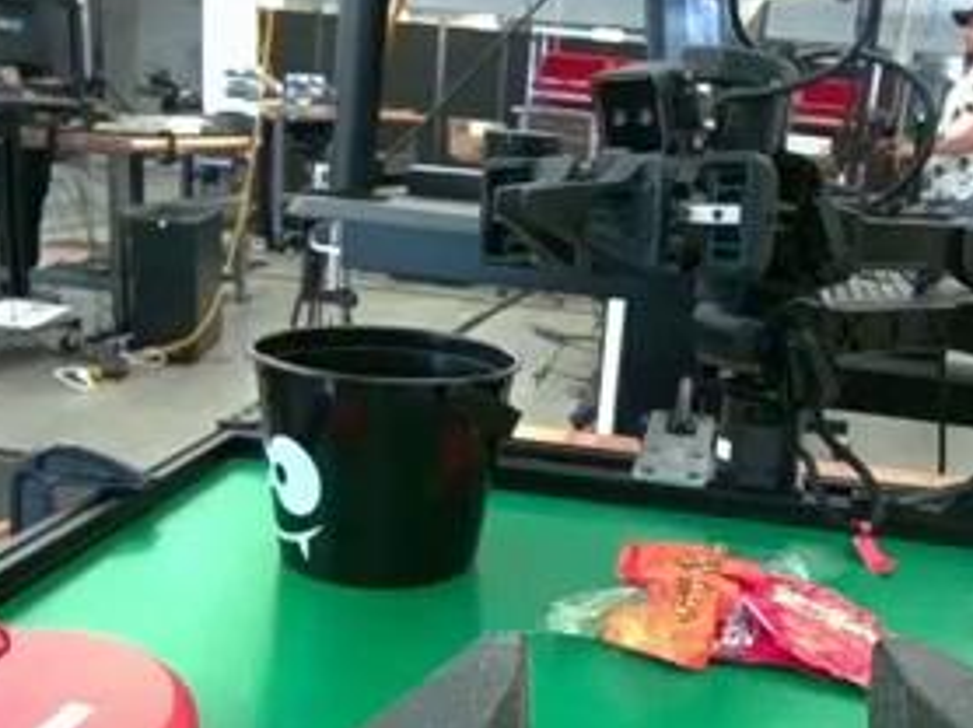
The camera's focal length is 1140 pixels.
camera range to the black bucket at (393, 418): 56.1 centimeters
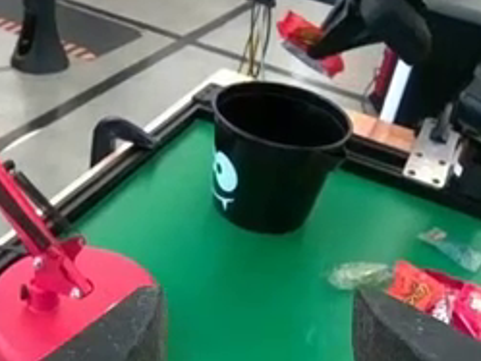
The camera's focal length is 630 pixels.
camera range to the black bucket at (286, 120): 71.6 centimeters
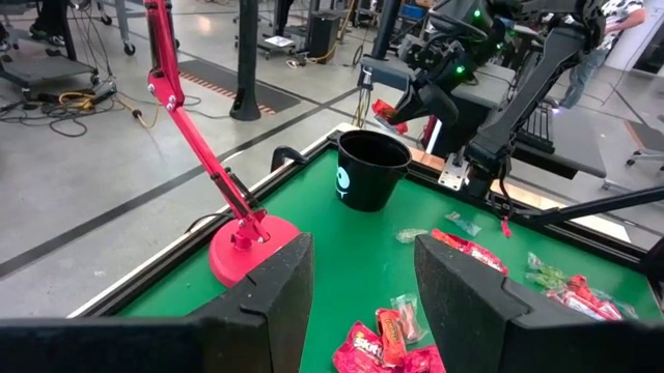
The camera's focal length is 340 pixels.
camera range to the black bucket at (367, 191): 63.4 centimeters
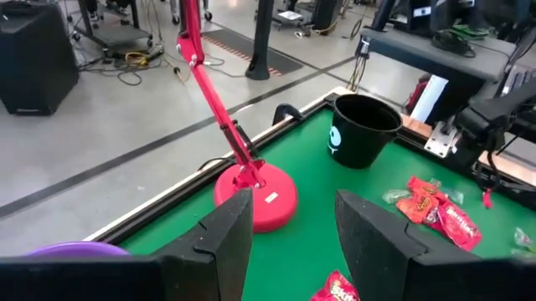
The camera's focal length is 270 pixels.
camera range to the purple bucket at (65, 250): 24.7 centimeters
